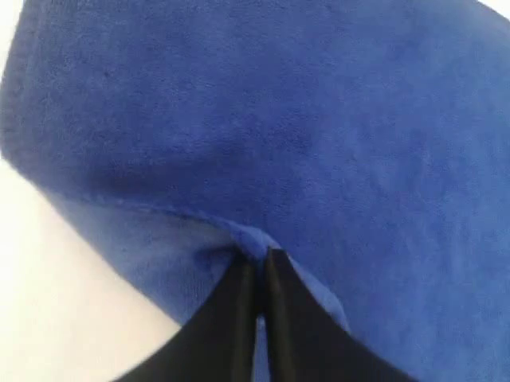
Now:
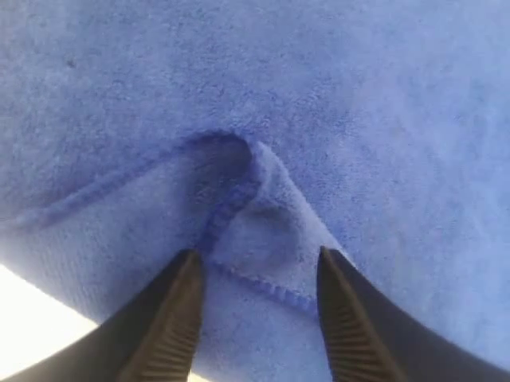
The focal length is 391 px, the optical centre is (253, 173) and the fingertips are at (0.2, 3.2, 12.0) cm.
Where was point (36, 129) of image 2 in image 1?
[74, 118]
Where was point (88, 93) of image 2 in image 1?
[115, 97]
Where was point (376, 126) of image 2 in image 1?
[332, 152]
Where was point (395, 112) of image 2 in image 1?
[349, 144]
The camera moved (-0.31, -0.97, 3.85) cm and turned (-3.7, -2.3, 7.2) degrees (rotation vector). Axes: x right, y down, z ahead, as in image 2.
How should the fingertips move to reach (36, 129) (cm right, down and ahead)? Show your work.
Same point in image 1: (74, 118)
Lens distortion: small
Without the rotation = (74, 118) rotated by (3.7, 2.3, -7.2) degrees = (84, 115)
Shift in x = 84 - 36 = 48 px
Pixels from centre = 84 - 253 = -169 px
Depth = (focal length · move right - pixels from centre · move ahead) / shift = (391 · (-0.31) - (-169) · 3.85) / 48 = (-121.21 - (-650.65)) / 48 = 529.44 / 48 = 11.0 cm
Right of the camera = (x - centre x) · depth / focal length = (36 - 253) · 11.0 / 391 = -6.1 cm
Down from the camera = (y - centre y) · depth / focal length = (129 - 173) · 11.0 / 391 = -1.2 cm
From the fingertips = (right, down, depth) - fingertips = (-6.1, -1.2, 11.0) - (0.2, 3.2, 12.0) = (-6.3, -4.4, -1.0) cm
Between the fingers? no
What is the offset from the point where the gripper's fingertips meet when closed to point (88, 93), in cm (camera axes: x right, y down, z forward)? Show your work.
Same point in image 1: (115, 97)
Lens distortion: small
Without the rotation = (115, 97) rotated by (3.7, 2.3, -7.2) degrees = (121, 89)
Shift in x = 121 - 88 = 33 px
Pixels from centre = 121 - 253 = -132 px
Depth = (focal length · move right - pixels from centre · move ahead) / shift = (391 · (-0.31) - (-132) · 3.85) / 33 = (-121.21 - (-508.2)) / 33 = 386.99 / 33 = 11.7 cm
Right of the camera = (x - centre x) · depth / focal length = (88 - 253) · 11.7 / 391 = -4.9 cm
Down from the camera = (y - centre y) · depth / focal length = (93 - 173) · 11.7 / 391 = -2.4 cm
From the fingertips = (right, down, depth) - fingertips = (-4.9, -2.4, 11.7) - (0.2, 3.2, 12.0) = (-5.1, -5.6, -0.3) cm
Between the fingers? no
